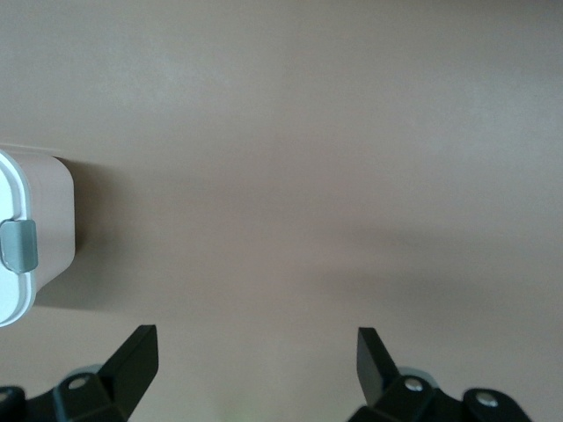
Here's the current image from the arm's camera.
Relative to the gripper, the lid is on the left.
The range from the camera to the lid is 40.6 centimeters.
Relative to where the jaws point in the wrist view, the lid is 0.7 centimeters up.
